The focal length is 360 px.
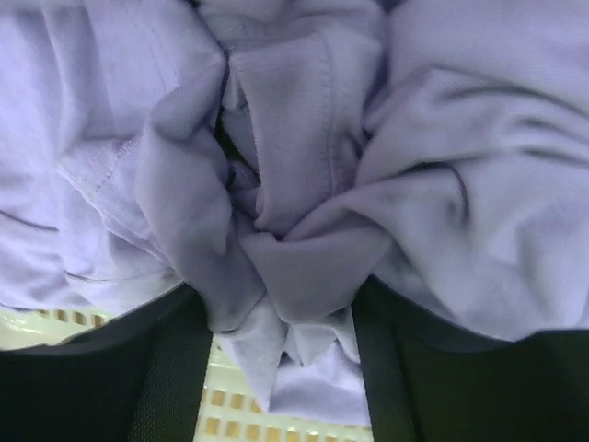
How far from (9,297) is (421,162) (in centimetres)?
17.5

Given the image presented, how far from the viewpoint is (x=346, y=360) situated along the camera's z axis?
0.482 ft

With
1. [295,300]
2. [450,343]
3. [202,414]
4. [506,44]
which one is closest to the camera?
[450,343]

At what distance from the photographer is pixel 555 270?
0.105 m

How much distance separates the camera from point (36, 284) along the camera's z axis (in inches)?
5.99

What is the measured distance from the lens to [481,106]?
94 millimetres

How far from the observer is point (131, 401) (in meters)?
0.070

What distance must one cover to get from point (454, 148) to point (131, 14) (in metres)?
0.095

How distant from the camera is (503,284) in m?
0.110

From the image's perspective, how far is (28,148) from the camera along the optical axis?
0.442 feet

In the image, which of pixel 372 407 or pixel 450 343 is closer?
pixel 450 343

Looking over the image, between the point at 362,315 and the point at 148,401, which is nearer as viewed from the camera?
the point at 148,401

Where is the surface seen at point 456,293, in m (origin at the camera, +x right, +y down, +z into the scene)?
(0.049, 0.021, 0.110)

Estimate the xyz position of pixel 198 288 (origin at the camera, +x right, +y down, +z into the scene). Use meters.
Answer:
(-0.031, 0.021, 0.114)

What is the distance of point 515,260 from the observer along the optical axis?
0.353 ft

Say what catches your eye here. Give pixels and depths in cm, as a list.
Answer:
- lavender t-shirt (442, 138): 9.6 cm

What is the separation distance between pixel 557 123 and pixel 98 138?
0.446 ft

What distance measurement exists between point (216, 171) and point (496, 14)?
8.5 centimetres
